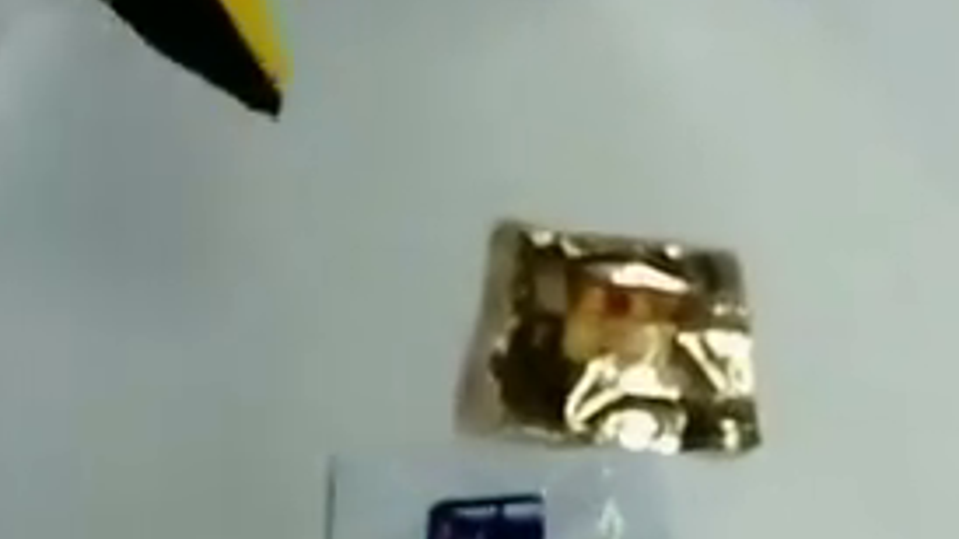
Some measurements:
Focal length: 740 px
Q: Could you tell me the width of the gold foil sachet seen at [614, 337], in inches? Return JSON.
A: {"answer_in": 2.5}
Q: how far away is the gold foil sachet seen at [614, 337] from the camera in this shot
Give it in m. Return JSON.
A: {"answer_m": 0.169}
